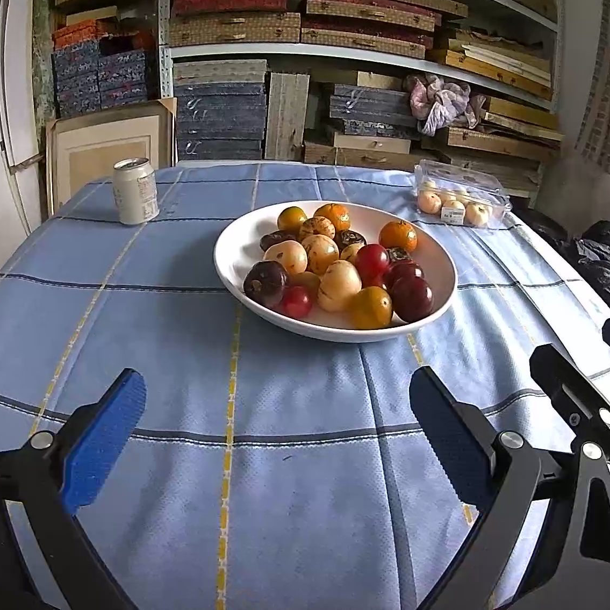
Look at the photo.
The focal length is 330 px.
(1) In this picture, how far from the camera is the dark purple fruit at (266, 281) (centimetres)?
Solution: Somewhere near 26.6 centimetres.
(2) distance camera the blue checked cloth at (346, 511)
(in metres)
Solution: Around 0.163 metres.
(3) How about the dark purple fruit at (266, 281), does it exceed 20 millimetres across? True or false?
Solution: true
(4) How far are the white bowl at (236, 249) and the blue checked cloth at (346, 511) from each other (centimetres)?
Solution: Approximately 28.1 centimetres.
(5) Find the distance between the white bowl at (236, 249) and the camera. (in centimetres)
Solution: That's 36.4 centimetres.
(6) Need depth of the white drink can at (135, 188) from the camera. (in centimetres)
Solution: It's roughly 41.8 centimetres from the lens.
